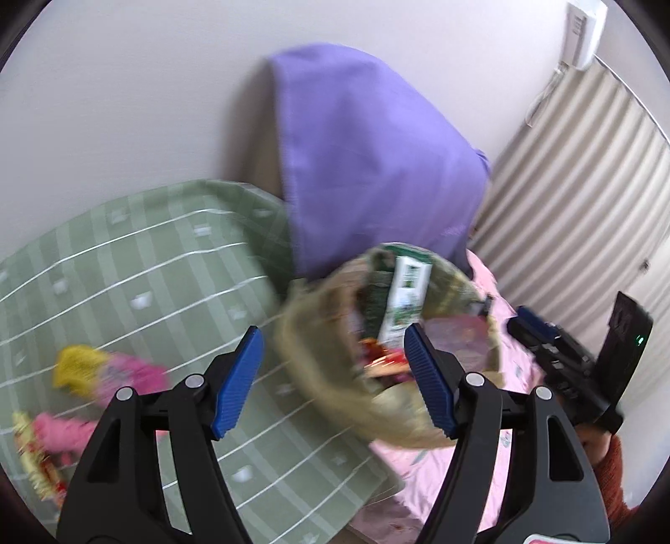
the spot at (315, 406) vs the green checked cloth seen at (147, 272) farther = The spot at (315, 406)
the bag seen at (310, 347) z-depth = 23 cm
measured distance the spot at (315, 406) to the spot at (230, 132) = 33 cm
